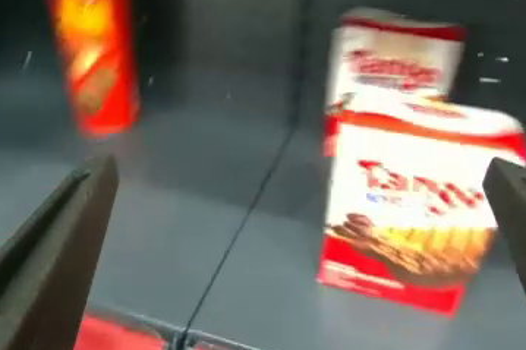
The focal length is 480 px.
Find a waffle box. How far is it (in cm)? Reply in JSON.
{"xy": [410, 224], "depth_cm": 29.3}
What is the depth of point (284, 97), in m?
0.51
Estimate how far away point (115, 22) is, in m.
0.44
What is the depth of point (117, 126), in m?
0.50
